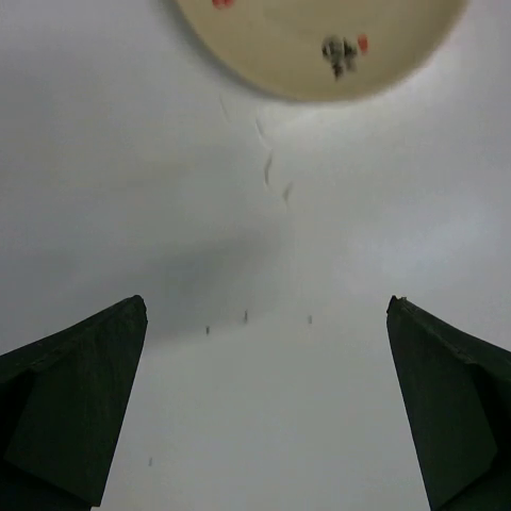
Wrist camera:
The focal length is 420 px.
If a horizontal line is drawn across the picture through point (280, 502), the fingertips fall above it.
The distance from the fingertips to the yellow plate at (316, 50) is 13.4 centimetres.
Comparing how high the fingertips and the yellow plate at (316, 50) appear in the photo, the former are lower.
